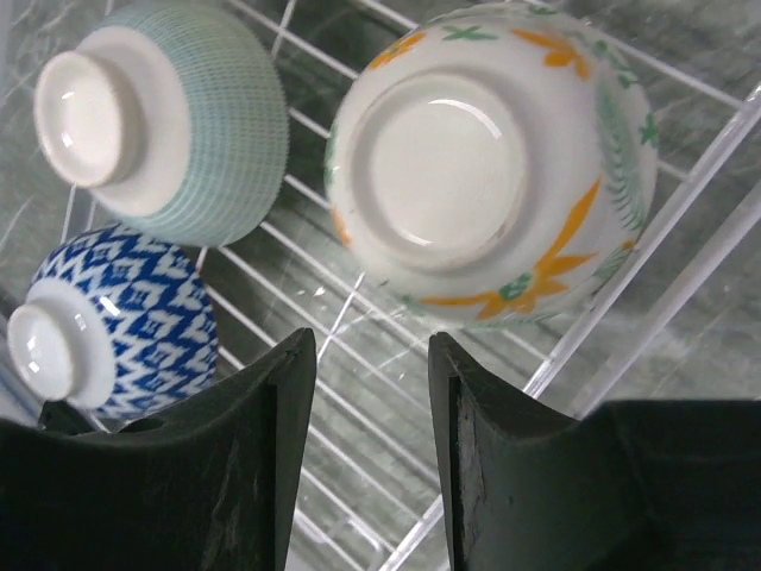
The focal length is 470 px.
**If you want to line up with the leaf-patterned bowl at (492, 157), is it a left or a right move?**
Right.

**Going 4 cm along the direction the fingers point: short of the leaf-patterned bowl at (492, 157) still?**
No.

